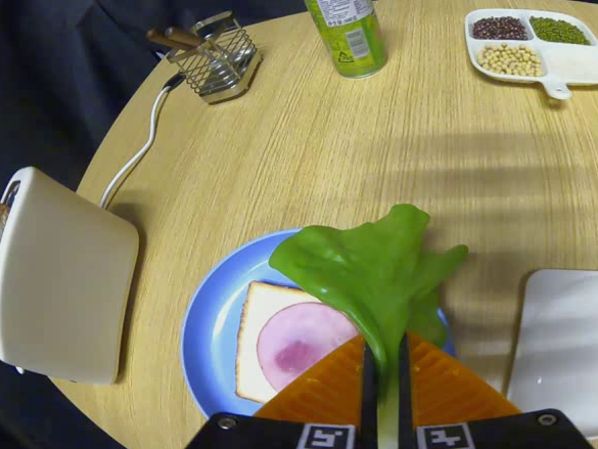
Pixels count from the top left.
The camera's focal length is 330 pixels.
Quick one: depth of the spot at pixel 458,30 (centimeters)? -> I'd say 32.6cm.
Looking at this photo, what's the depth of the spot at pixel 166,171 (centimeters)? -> I'd estimate 42.4cm.
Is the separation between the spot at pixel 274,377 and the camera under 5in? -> no
